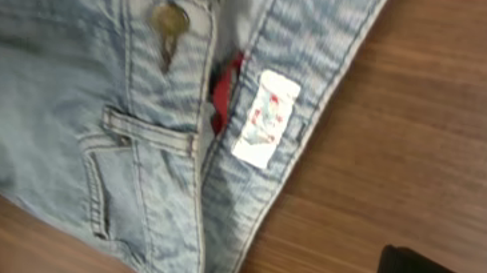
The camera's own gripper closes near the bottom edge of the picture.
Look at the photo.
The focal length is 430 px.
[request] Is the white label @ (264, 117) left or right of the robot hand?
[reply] Right for the white label @ (264, 117).
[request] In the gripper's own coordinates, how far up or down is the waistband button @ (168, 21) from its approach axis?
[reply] The gripper should go 0.026 meters up.
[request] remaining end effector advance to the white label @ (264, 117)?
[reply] It's 0.109 meters.
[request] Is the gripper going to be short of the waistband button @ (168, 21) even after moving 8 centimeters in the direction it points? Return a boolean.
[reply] true
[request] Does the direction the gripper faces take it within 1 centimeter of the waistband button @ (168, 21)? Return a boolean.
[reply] false
